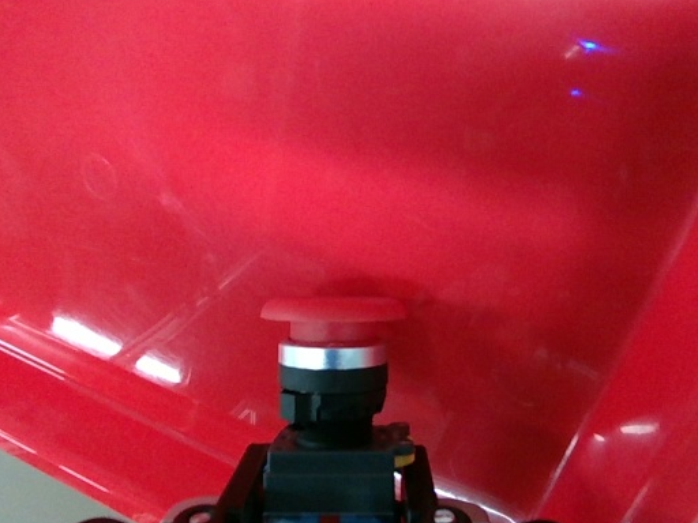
- What's the depth of the red tray at (501, 147) in this frame? Use a full sentence.
- The z-distance from the camera to the red tray at (501, 147) is 13.2 centimeters.
- Depth reading at the spot at (511, 161)? Use a full sentence.
- The camera depth at the spot at (511, 161) is 13.2 centimeters.
- dist the red button at (334, 349) to the red tray at (501, 147)? Use a full sentence.
- The estimated distance from the red tray at (501, 147) to the red button at (334, 349) is 6.6 centimeters.
- Looking at this photo, what's the depth of the spot at (446, 334)? Use a full sentence.
- The estimated depth of the spot at (446, 334) from the camera is 16.1 centimeters.
- Which has the larger depth value, the spot at (445, 516) or the spot at (581, 361)? Use a full sentence.
- Of the spot at (445, 516) and the spot at (581, 361), the camera is farther from the spot at (581, 361).
